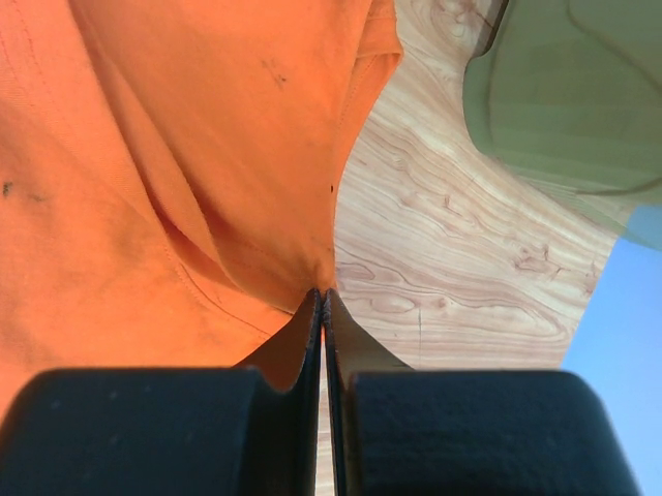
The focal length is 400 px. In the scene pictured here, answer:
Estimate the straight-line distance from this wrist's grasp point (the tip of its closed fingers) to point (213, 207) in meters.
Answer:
0.07

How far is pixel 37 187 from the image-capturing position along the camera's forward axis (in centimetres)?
15.1

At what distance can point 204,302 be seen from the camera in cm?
20.6

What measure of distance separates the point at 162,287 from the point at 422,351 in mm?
214

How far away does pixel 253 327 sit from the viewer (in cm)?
22.2

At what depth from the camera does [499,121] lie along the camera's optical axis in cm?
24.3

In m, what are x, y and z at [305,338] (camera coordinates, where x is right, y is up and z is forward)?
(-0.005, -0.022, 0.096)

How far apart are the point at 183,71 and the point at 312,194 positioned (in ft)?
0.26

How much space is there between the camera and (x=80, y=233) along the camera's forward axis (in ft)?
0.54

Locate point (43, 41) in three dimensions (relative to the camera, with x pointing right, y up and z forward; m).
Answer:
(-0.098, 0.071, 0.137)

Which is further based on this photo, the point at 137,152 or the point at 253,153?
the point at 253,153

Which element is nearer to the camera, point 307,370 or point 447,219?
point 307,370

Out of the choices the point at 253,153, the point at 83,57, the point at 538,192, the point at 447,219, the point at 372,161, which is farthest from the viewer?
the point at 538,192

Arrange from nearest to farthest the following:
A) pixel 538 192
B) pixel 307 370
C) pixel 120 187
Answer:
pixel 307 370, pixel 120 187, pixel 538 192

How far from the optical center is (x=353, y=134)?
212 millimetres

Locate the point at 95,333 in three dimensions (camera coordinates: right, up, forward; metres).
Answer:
(-0.106, -0.040, 0.182)

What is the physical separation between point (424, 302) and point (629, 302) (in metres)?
0.34

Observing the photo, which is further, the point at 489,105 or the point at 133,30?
the point at 489,105

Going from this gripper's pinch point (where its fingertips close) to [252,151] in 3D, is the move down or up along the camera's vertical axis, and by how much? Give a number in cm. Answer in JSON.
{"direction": "up", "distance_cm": 6.5}

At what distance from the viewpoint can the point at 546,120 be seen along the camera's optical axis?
21.5 centimetres

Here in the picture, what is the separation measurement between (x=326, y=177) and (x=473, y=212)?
0.503 ft

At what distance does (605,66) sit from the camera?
182 mm

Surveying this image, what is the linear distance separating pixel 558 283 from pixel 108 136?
427mm

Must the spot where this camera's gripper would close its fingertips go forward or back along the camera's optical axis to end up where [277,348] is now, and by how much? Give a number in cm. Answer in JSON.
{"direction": "back", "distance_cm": 6.0}

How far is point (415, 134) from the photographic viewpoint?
9.99 inches

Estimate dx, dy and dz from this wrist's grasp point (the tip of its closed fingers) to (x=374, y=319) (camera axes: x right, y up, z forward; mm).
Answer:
(35, -31, 133)

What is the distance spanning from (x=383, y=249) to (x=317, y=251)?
0.267 feet
